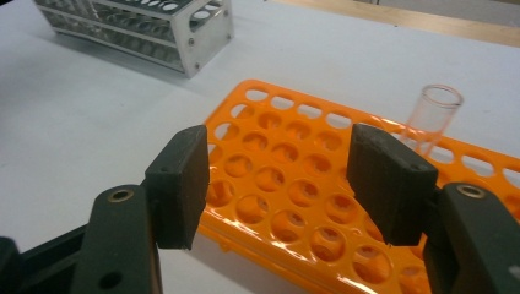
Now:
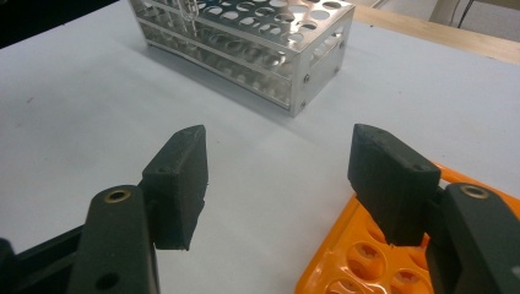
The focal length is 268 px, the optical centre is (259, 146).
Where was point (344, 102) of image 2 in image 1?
[234, 62]
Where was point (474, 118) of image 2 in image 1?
[336, 63]
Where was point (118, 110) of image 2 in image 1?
[26, 91]
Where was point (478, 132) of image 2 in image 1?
[338, 73]
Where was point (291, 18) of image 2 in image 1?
out of view
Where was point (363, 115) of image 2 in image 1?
[249, 70]
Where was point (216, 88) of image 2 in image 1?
[122, 63]
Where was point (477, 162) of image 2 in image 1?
[333, 93]
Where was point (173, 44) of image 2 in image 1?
[79, 29]
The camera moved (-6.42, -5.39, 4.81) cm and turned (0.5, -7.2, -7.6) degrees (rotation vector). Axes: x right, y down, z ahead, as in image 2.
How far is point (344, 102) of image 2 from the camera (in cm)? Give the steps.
Match in image 1: (234, 62)
Lens distortion: small
Without the rotation = (234, 62) rotated by (-0.5, 7.2, 7.6) degrees = (279, 64)
Shift in x = 279 - 344 = -65 px
Pixels from centre = 279 - 259 = 20 px
Depth = (focal length * move right - pixels from centre * move ahead) / shift = (268 * (-6.42) - 20 * 4.81) / (-65) = (-1720.56 - 96.2) / (-65) = -1816.76 / (-65) = 28.0 cm
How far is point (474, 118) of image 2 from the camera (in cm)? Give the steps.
Match in image 1: (336, 63)
Lens distortion: small
Without the rotation = (336, 63) rotated by (-0.5, 7.2, 7.6) degrees = (385, 75)
Shift in x = 385 - 474 = -89 px
Pixels from centre = 385 - 259 = 126 px
Depth = (focal length * move right - pixels from centre * move ahead) / shift = (268 * (-6.42) - 126 * 4.81) / (-89) = (-1720.56 - 606.06) / (-89) = -2326.62 / (-89) = 26.1 cm
